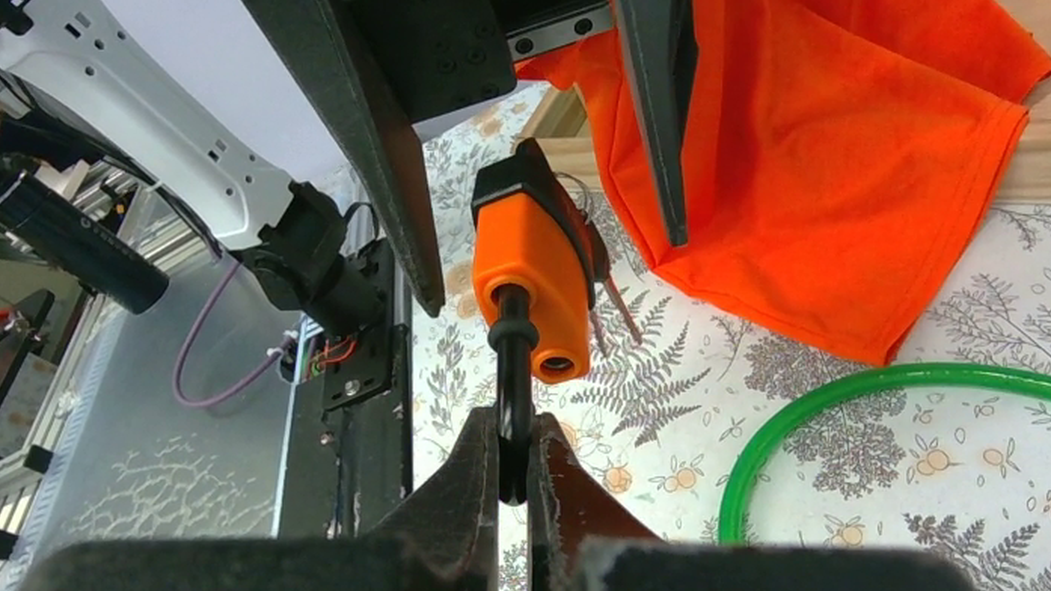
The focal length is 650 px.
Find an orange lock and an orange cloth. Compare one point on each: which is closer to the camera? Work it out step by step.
Orange lock: at (531, 225), depth ≈ 15.2 cm
Orange cloth: at (869, 70), depth ≈ 45.0 cm
Depths: 15.2 < 45.0
Closer: orange lock
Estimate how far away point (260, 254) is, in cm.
51.5
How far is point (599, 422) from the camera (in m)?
0.448
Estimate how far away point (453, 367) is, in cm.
54.5
